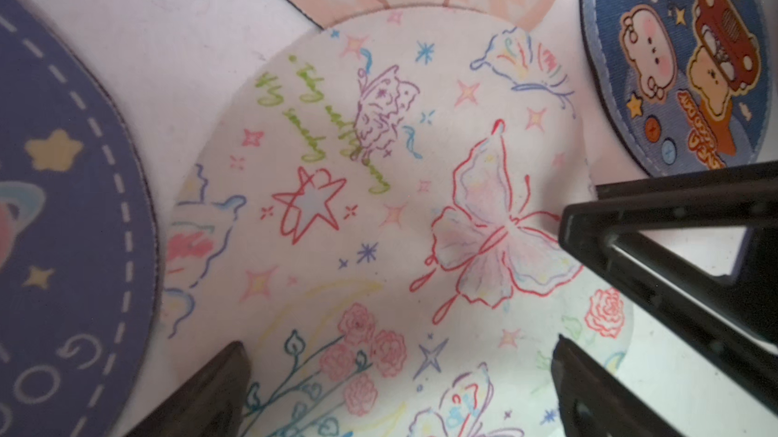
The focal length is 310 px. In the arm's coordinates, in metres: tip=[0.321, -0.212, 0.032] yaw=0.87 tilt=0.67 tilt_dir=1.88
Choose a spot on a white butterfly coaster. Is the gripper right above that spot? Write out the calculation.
White butterfly coaster: pixel (384, 199)
Spot straight below the gripper: (376, 336)
Gap right in the picture ≈ 0.003 m
Gap up in the picture ≈ 0.047 m
Picture right, in the arm's axes = (cos(yaw), sin(yaw)) = (cos(0.87), sin(0.87)) = (0.645, 0.764)
Picture up, in the arm's axes = (-sin(yaw), cos(yaw)) = (-0.764, 0.645)
Move = gap right × picture right + gap up × picture up = 0.003 × (0.645, 0.764) + 0.047 × (-0.764, 0.645) = (-0.034, 0.033) m
New position = tip + move = (0.321, -0.212) + (-0.034, 0.033) = (0.287, -0.179) m
Length of the move = √((-0.034)² + 0.033²) = 0.047 m
Lined up (within 0.02 m)? 0.047 ≥ 0.02, so no
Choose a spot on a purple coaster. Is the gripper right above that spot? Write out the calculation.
Purple coaster: pixel (47, 199)
Spot straight below the gripper: (376, 336)
Gap right in the picture ≈ -0.093 m
Gap up in the picture ≈ 0.046 m
Picture right, in the arm's axes = (cos(yaw), sin(yaw)) = (cos(0.87), sin(0.87)) = (0.645, 0.764)
Picture up, in the arm's axes = (-sin(yaw), cos(yaw)) = (-0.764, 0.645)
Move = gap right × picture right + gap up × picture up = -0.093 × (0.645, 0.764) + 0.046 × (-0.764, 0.645) = (-0.095, -0.041) m
New position = tip + move = (0.321, -0.212) + (-0.095, -0.041) = (0.226, -0.253) m
Length of the move = √((-0.095)² + (-0.041)²) = 0.103 m
Lined up (within 0.02 m)? 0.103 ≥ 0.02, so no
